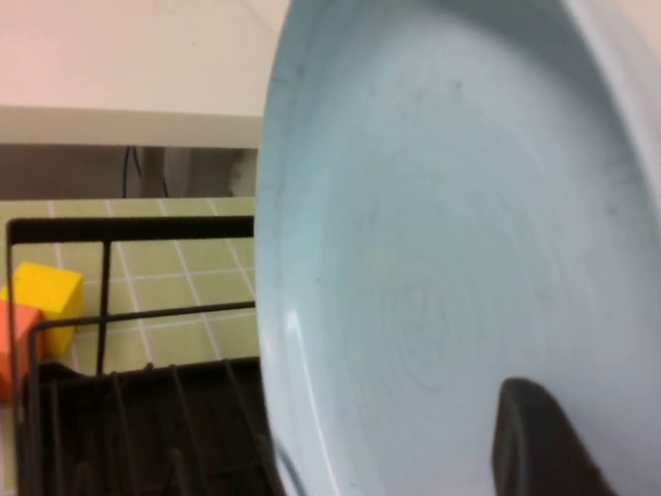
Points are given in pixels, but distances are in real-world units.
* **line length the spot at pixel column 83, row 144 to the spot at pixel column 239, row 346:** 11 inches
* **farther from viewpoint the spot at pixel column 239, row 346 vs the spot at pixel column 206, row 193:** the spot at pixel column 206, row 193
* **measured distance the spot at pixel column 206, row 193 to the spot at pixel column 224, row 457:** 16 inches
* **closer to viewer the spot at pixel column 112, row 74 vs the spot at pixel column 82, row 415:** the spot at pixel column 82, row 415
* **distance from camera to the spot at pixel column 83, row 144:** 21 inches
